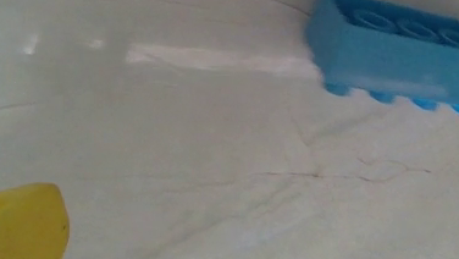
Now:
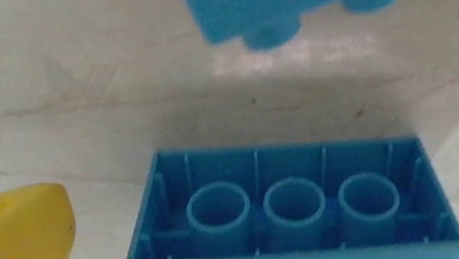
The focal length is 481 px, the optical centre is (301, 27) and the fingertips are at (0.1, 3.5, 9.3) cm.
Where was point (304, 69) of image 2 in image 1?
out of view
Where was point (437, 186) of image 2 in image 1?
out of view
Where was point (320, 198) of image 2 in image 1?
[430, 31]
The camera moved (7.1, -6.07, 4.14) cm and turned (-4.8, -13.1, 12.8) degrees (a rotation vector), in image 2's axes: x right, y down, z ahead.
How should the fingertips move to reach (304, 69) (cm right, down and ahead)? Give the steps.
In image 1: out of view, so can't triangulate
Depth by eye ~ 10.5 cm
Right of the camera = (x - centre x) * depth / focal length = (304 - 301) * 10.5 / 481 = 0.1 cm
Down from the camera = (y - centre y) * depth / focal length = (69 - 27) * 10.5 / 481 = 0.9 cm
Offset = (right, down, depth) - fingertips = (0.1, 0.9, 10.5) - (0.1, 3.5, 9.3) = (0.0, -2.6, 1.2) cm
If I closed now, would that point be between the fingertips? no
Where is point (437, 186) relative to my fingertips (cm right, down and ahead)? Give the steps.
In image 1: out of view, so can't triangulate
Depth by eye ~ 10.2 cm
Right of the camera = (x - centre x) * depth / focal length = (437 - 301) * 10.2 / 481 = 2.9 cm
Down from the camera = (y - centre y) * depth / focal length = (186 - 27) * 10.2 / 481 = 3.4 cm
Offset = (right, down, depth) - fingertips = (2.9, 3.4, 10.2) - (0.1, 3.5, 9.3) = (2.8, -0.1, 0.9) cm
If I closed now, would that point be between the fingertips? maybe
